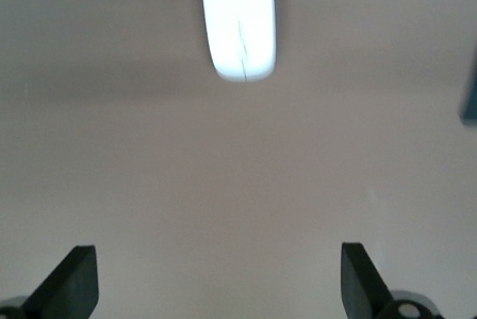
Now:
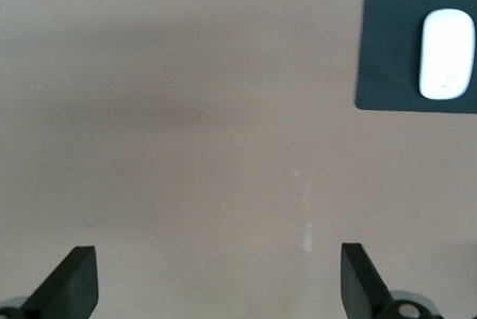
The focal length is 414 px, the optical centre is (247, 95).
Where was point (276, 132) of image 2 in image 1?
[354, 154]
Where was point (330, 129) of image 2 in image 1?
[423, 150]
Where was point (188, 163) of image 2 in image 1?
[235, 191]
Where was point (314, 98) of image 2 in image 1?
[410, 113]
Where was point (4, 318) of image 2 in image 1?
on the gripper
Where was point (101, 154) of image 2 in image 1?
[117, 181]
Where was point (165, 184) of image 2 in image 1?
[202, 215]
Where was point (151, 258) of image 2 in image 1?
[178, 296]
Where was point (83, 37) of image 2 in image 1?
[93, 28]
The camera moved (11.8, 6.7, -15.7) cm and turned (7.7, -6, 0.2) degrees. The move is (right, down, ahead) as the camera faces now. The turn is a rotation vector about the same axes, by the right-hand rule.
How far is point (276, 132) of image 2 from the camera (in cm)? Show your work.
Same point in image 1: (354, 154)
Lens distortion: small
Without the rotation = (354, 154) rotated by (-7.7, 6, -0.2) degrees = (406, 215)
Shift in x = 406 - 276 = 130 px
Pixels from centre = 406 - 247 = 159 px
Depth = (focal length · move right - pixels from centre · move ahead) / shift = (414 · 11.8 - 159 · (-15.7)) / 130 = (4885.2 - (-2496.3)) / 130 = 7381.5 / 130 = 56.8 cm
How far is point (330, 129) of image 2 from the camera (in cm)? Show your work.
Same point in image 1: (423, 150)
Lens distortion: small
Without the rotation = (423, 150) rotated by (-7.7, 6, -0.2) degrees = (483, 212)
Shift in x = 483 - 330 = 153 px
Pixels from centre = 483 - 247 = 236 px
Depth = (focal length · move right - pixels from centre · move ahead) / shift = (414 · 11.8 - 236 · (-15.7)) / 153 = (4885.2 - (-3705.2)) / 153 = 8590.4 / 153 = 56.1 cm
